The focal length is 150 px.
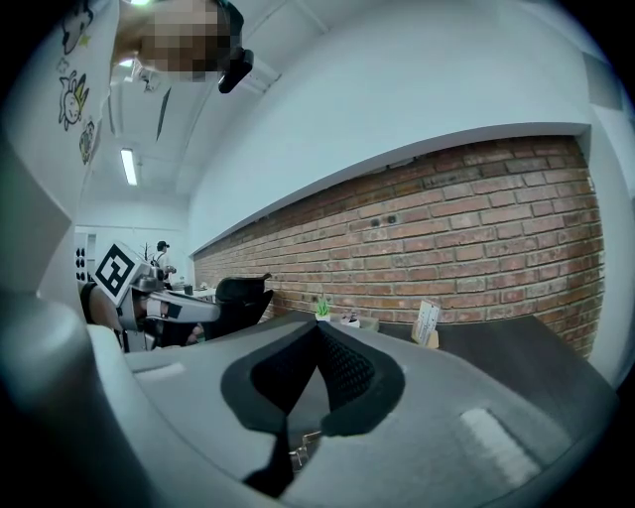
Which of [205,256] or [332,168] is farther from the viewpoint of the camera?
[205,256]

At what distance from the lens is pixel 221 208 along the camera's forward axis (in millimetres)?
1445

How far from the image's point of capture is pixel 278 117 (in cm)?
86.2

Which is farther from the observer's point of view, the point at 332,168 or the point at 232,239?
the point at 232,239

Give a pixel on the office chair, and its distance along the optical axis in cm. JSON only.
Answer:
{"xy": [244, 290], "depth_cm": 75.5}

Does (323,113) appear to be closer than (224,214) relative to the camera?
Yes

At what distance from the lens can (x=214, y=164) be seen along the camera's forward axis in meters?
1.797

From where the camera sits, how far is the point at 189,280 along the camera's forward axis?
3.105 metres

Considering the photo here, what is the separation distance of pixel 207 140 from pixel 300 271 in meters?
2.697

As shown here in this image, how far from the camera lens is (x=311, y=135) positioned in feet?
2.203

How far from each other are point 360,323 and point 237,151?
1.762 meters

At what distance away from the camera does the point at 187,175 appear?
251.1 centimetres

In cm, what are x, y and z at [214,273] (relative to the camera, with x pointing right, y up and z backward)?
(-155.7, -35.9, -202.7)

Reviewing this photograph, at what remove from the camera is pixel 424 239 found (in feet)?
1.651

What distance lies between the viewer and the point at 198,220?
2247 mm

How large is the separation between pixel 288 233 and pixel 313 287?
0.380 m

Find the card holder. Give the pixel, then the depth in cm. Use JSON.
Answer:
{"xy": [428, 323], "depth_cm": 37.2}

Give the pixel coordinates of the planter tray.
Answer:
(342, 323)

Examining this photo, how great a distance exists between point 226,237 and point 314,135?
5.058ft

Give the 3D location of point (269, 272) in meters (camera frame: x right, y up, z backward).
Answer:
(-0.358, -0.170, -1.097)
